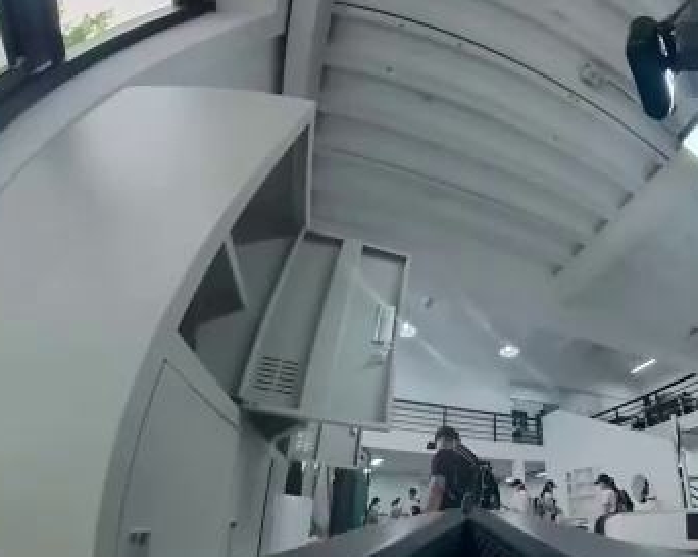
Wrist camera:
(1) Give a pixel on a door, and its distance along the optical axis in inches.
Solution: <327, 333>, 23 inches
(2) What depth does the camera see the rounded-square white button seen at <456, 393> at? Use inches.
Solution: no rounded-square white button visible
